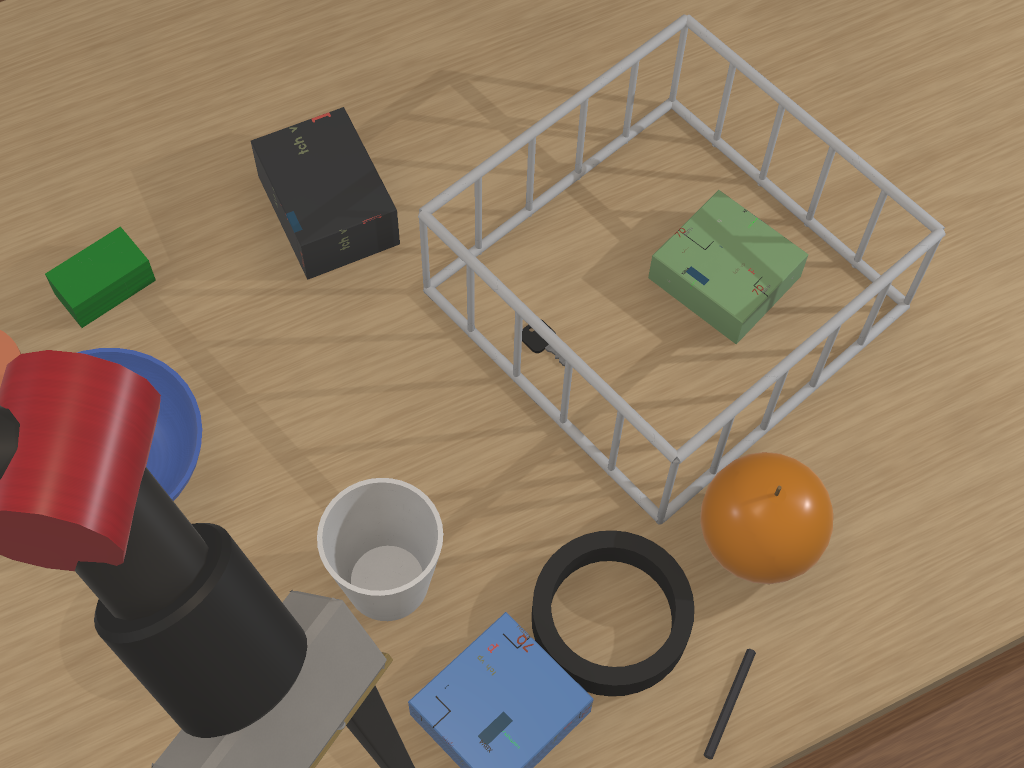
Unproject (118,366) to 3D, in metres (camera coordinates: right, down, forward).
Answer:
(-0.161, -0.007, 0.644)

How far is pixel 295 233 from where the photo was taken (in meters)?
1.051

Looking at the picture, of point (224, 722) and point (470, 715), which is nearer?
point (224, 722)

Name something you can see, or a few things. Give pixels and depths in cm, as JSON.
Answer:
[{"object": "cup", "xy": [381, 546], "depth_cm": 99.5}, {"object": "box", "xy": [500, 701], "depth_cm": 92.4}]

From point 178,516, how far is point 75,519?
2.61 inches

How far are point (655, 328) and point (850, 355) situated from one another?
5.18 inches

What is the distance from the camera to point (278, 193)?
106.4 cm

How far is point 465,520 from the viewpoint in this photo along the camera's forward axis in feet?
3.307

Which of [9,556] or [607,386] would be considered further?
[607,386]

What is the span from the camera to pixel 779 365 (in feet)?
3.112

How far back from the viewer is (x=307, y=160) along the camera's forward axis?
1.077 m

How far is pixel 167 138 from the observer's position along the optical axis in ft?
3.734

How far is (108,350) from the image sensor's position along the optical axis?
1.012 metres

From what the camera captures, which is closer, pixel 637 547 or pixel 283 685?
pixel 283 685

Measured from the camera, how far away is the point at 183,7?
119.2 cm

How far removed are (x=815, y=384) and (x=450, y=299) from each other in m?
0.253

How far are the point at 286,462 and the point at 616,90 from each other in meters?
0.376

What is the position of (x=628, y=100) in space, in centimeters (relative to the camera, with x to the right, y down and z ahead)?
(8.1, -19.7, 109.7)
